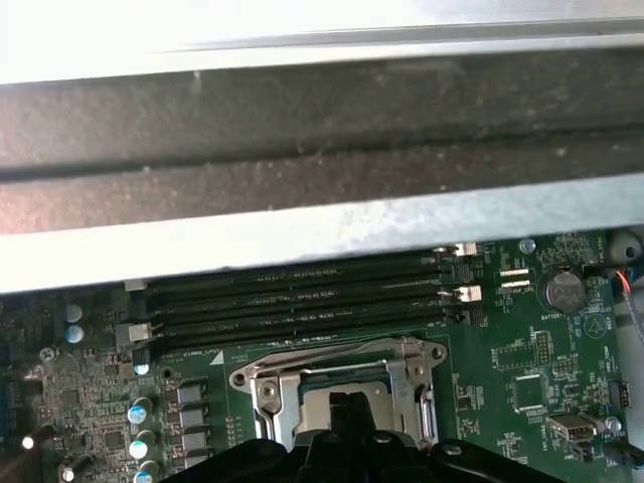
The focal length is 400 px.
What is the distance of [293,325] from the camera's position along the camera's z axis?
18.3cm

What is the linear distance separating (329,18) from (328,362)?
17.7 cm

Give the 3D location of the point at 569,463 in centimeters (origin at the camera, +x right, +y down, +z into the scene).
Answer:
(12.4, 10.9, 19.7)

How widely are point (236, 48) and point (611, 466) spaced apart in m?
0.288

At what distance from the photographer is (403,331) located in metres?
0.190

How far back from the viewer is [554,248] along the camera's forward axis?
0.200 m

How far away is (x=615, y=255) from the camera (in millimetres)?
217

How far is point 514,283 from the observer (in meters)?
0.197

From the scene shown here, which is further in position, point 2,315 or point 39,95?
point 2,315

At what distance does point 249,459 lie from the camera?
9.7 centimetres

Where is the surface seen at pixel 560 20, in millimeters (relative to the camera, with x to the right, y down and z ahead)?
(134, -127, 221)

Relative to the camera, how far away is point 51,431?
173 mm

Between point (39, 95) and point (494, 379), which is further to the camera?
point (494, 379)

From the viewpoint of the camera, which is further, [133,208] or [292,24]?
[292,24]

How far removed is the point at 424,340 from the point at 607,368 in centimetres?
9.9

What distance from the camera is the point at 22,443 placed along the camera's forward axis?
16.3 centimetres

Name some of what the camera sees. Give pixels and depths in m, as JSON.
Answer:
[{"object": "case wall", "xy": [322, 226], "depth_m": 0.038}, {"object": "cover", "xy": [263, 384], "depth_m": 0.176}]

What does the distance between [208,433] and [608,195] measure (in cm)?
18.4
